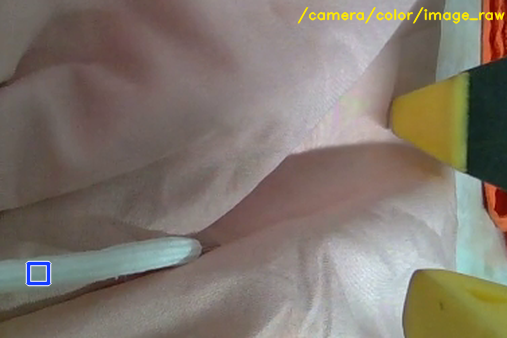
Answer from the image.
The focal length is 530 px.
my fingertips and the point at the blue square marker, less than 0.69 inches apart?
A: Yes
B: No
B

